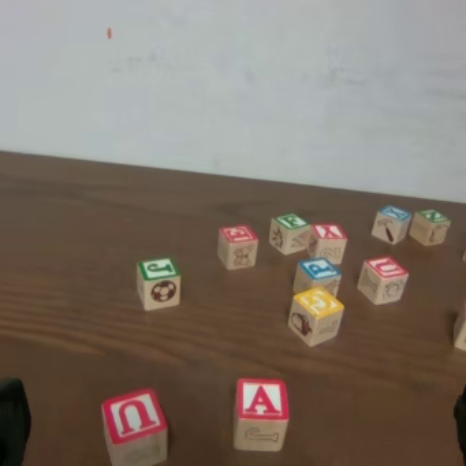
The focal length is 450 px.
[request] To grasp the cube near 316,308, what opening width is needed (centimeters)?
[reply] Around 4.6 centimetres, I'd say.
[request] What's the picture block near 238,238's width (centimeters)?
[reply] 3.8 centimetres, roughly.
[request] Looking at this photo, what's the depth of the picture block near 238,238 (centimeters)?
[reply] Approximately 41.9 centimetres.
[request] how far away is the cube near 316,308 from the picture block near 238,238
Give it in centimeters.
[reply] Looks like 11.2 centimetres.
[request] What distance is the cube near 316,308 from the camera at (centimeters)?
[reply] The depth is 34.3 centimetres.
